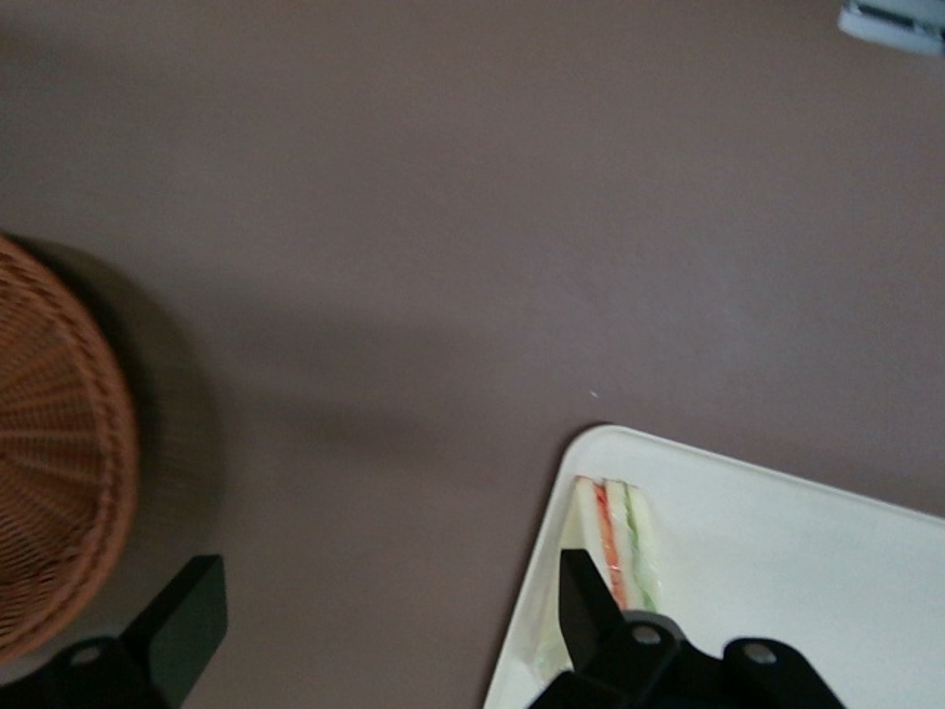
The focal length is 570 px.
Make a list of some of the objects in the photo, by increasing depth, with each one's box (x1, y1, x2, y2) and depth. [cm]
brown wicker basket: [0, 236, 137, 662], 37.7 cm
wrapped sandwich: [536, 477, 659, 681], 39.7 cm
white tray: [484, 425, 945, 709], 40.6 cm

